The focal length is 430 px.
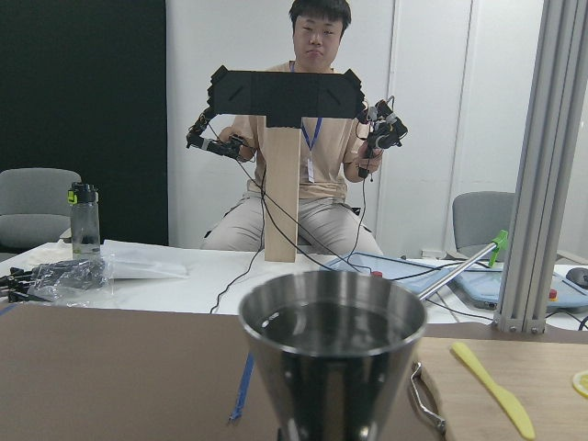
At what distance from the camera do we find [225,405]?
459 millimetres

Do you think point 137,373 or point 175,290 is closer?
point 137,373

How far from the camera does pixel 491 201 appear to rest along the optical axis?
6.460 ft

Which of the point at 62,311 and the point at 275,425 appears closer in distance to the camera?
the point at 275,425

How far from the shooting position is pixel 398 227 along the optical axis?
8.572 feet

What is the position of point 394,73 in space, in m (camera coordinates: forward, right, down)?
(2.417, 0.566, -0.849)

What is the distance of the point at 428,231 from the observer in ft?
8.584

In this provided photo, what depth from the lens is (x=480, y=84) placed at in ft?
7.976

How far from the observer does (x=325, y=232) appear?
1536mm

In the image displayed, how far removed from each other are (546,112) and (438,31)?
6.814 feet

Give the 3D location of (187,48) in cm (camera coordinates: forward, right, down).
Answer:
(238.8, -59.6, -97.7)

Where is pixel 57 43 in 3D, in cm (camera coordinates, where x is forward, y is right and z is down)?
(227.4, -126.7, -95.9)

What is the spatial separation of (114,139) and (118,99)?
0.711 feet

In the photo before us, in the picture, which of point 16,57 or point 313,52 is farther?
point 16,57

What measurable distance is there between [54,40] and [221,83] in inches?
64.63

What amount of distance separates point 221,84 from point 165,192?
1.384 metres

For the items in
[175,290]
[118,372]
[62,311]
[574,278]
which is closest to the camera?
[118,372]

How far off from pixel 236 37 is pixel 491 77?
1.461 metres

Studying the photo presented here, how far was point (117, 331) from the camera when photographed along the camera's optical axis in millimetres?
612

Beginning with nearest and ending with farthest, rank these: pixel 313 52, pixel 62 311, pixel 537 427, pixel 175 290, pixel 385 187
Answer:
pixel 537 427
pixel 62 311
pixel 175 290
pixel 313 52
pixel 385 187

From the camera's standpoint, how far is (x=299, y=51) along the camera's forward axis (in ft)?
5.226

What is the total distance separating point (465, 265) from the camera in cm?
110.6

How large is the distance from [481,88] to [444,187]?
0.596 metres
